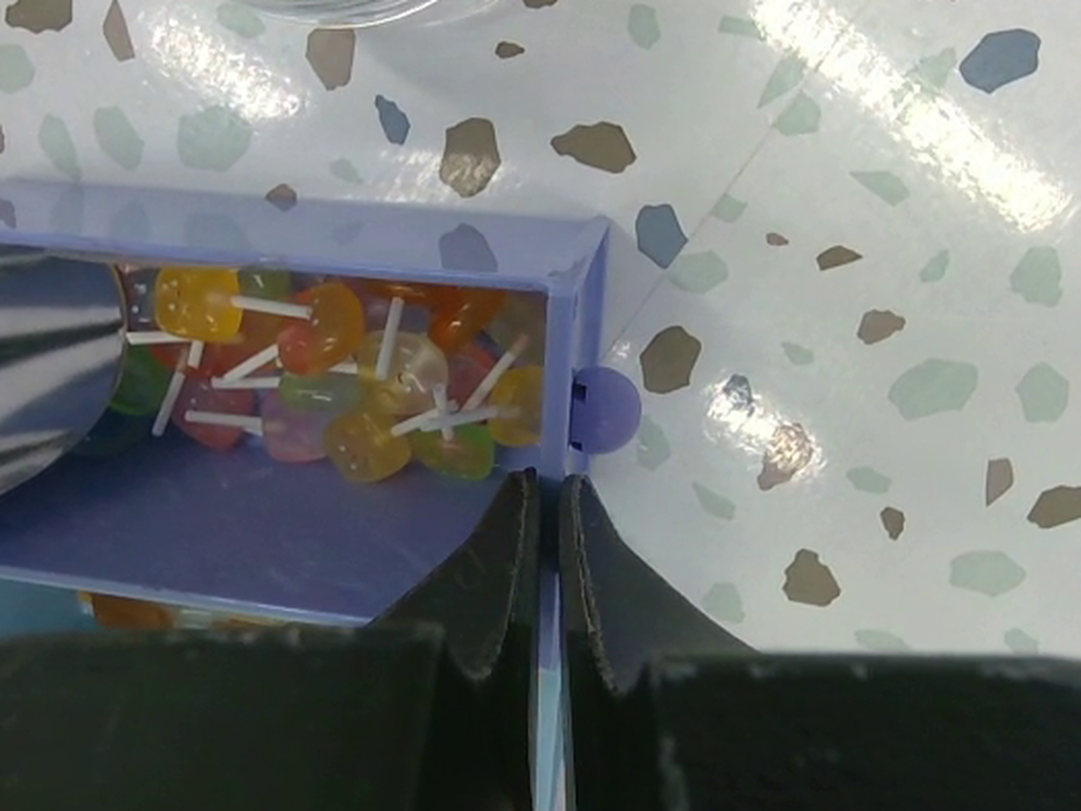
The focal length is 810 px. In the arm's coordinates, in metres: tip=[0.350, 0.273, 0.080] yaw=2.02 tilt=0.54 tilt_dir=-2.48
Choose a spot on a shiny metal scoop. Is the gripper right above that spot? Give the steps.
Shiny metal scoop: pixel (1, 339)
Spot straight below the gripper: (566, 433)
Error right in the picture ~ -0.113 m
Error up in the picture ~ 0.023 m
Picture right, in the arm's axes = (cos(yaw), sin(yaw)) = (cos(2.02), sin(2.02)) = (-0.434, 0.901)
Picture up, in the arm's axes = (-sin(yaw), cos(yaw)) = (-0.901, -0.434)
Move = error right * picture right + error up * picture up = -0.113 * (-0.434, 0.901) + 0.023 * (-0.901, -0.434) = (0.028, -0.112) m
New position = tip + move = (0.350, 0.273) + (0.028, -0.112) = (0.378, 0.161) m
Length of the move = sqrt(0.028**2 + (-0.112)**2) = 0.115 m
Lined up (within 0.02 m)? 0.115 >= 0.02, so no
